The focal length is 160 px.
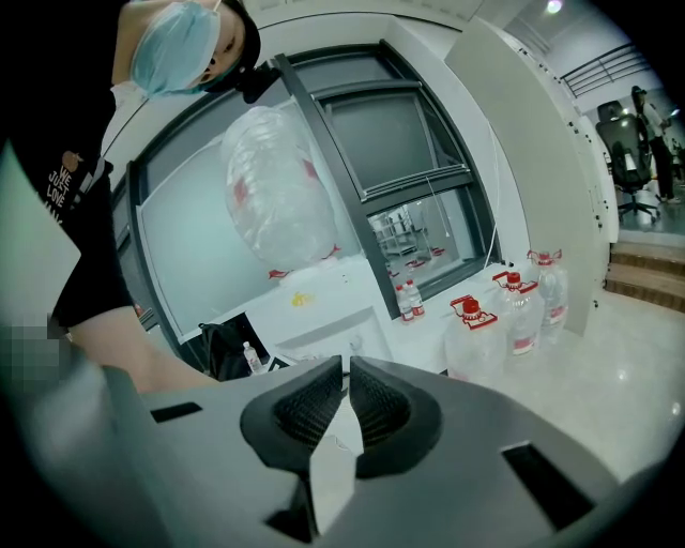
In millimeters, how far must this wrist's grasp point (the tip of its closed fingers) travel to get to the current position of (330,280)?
227

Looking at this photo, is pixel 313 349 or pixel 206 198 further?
pixel 206 198

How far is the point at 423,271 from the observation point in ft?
4.98

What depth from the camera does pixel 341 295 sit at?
33.4cm

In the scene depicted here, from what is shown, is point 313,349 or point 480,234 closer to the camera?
point 313,349

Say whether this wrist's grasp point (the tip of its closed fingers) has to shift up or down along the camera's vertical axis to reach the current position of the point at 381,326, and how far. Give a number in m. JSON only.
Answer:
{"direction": "down", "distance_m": 0.068}

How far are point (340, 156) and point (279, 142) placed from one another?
0.66 m

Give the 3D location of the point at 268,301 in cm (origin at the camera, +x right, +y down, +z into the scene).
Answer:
(-16.4, 5.8, 33.1)

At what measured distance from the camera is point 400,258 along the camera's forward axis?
1499mm

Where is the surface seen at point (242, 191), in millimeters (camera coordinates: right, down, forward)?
(-246, -205, 332)

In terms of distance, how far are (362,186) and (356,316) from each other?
2.944 ft

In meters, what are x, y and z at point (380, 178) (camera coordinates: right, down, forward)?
(0.252, -0.650, 0.978)

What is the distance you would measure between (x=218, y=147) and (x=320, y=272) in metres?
1.36

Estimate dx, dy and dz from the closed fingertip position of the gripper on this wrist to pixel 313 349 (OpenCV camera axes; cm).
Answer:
(-6.9, 13.6, 27.6)

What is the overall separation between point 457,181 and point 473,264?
0.64 meters

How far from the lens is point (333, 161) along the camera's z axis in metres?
0.84

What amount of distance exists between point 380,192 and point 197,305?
1554 mm

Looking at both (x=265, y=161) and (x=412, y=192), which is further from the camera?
(x=412, y=192)

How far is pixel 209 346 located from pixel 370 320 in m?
1.06

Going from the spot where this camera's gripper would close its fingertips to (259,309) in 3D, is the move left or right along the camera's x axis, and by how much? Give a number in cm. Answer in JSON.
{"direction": "left", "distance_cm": 18.1}

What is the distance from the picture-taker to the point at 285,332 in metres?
0.34

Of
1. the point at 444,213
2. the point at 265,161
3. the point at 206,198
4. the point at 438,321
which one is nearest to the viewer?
the point at 265,161

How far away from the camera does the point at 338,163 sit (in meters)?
0.85

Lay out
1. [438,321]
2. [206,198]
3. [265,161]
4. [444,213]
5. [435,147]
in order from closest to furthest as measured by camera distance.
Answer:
[265,161] < [438,321] < [206,198] < [435,147] < [444,213]

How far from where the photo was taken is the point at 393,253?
1456mm

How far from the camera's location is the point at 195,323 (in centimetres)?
102.4

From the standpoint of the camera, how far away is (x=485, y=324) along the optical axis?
45.4 cm
